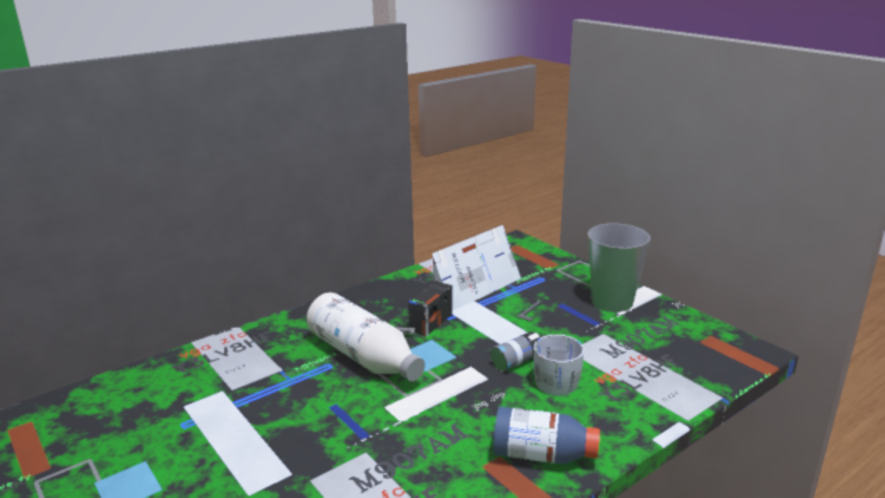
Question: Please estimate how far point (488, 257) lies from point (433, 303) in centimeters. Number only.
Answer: 16.1

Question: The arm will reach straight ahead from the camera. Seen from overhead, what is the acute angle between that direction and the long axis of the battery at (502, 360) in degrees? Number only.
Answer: 54

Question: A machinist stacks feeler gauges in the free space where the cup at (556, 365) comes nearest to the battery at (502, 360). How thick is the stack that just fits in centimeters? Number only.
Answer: 2.0

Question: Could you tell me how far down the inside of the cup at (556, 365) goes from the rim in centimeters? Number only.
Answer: 4.9

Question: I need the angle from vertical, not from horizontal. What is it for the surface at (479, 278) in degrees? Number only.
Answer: 27

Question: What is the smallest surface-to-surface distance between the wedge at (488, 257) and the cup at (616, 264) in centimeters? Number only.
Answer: 12.0

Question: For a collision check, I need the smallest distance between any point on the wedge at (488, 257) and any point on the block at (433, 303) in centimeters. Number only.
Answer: 0.7

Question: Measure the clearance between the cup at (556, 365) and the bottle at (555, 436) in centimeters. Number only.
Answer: 8.0

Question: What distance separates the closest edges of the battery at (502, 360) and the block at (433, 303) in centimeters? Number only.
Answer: 10.7

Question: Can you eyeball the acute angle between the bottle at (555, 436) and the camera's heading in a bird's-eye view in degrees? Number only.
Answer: 77

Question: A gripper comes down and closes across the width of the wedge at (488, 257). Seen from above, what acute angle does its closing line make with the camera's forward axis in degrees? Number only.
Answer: 43

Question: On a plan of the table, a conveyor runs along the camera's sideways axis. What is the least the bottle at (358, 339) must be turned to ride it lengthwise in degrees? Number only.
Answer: 47

